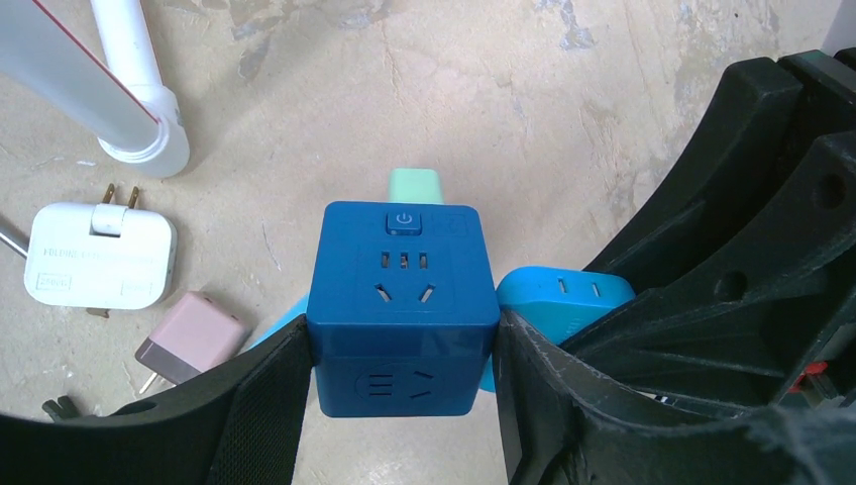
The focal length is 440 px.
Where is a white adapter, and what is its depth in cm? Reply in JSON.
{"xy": [102, 247], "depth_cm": 23.5}
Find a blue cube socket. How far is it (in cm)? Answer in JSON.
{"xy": [402, 310], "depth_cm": 13.1}
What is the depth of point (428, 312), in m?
0.131
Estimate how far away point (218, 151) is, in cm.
27.3
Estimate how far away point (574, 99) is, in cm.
33.7
